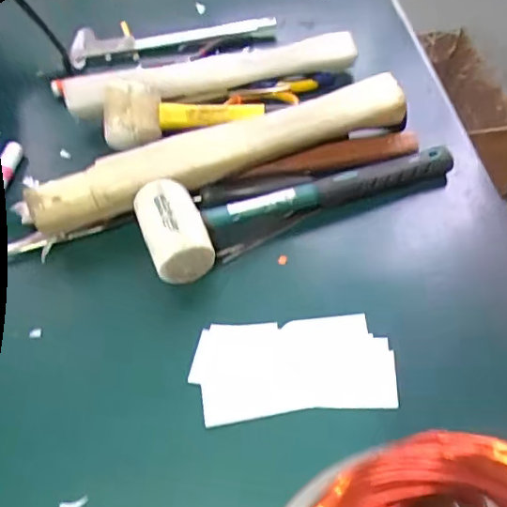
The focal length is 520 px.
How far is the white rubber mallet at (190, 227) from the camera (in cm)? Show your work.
Endpoints: (133, 207), (452, 167)
True span: about 27.8 cm
Span in the image = sqrt((452 - 133)^2 + (207 - 167)^2) = 321 px
Depth = focal length * true span / span in the image = 520 * 27.8 / 321 = 45.0 cm
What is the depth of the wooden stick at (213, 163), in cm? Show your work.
Endpoints: (24, 215), (402, 92)
True span: about 34.1 cm
Span in the image = sqrt((402 - 24)^2 + (215 - 92)^2) = 398 px
Depth = focal length * true span / span in the image = 520 * 34.1 / 398 = 44.6 cm
